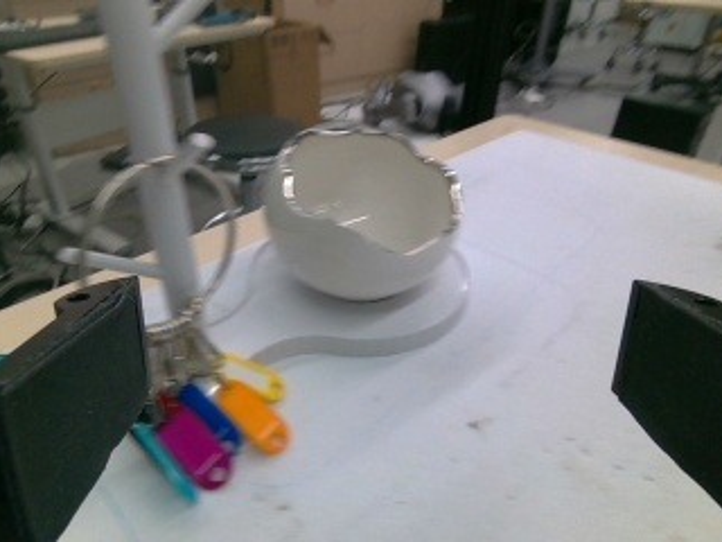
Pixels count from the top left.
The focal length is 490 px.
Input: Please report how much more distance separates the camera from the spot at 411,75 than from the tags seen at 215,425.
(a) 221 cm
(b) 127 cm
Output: (a) 221 cm
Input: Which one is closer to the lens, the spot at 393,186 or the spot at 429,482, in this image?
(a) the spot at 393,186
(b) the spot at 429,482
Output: (b) the spot at 429,482
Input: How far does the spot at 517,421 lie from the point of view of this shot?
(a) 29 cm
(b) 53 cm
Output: (a) 29 cm
